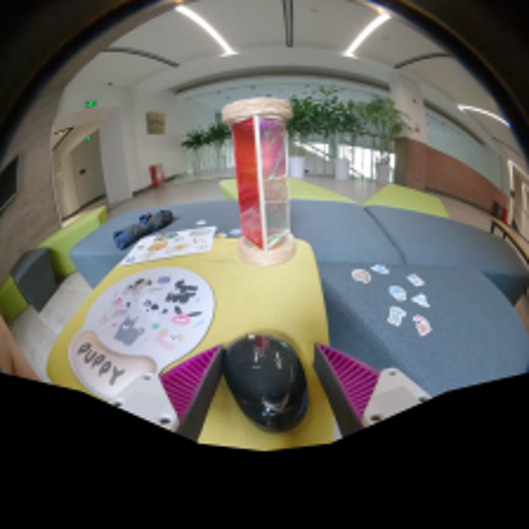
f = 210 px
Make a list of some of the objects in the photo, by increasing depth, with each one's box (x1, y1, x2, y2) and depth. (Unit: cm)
round puppy sticker sheet: [68, 267, 215, 399], 23.0 cm
small sticker: [413, 314, 432, 335], 25.0 cm
small sticker: [387, 307, 406, 326], 27.8 cm
small sticker: [411, 293, 430, 307], 29.2 cm
small sticker: [390, 286, 406, 302], 32.2 cm
small sticker: [352, 269, 371, 283], 37.3 cm
green potted plant: [364, 97, 411, 182], 255.7 cm
green potted plant: [288, 94, 316, 177], 297.8 cm
red fire extinguisher box: [149, 163, 165, 187], 432.2 cm
green potted plant: [205, 123, 231, 170], 499.4 cm
green potted plant: [182, 128, 205, 172], 511.8 cm

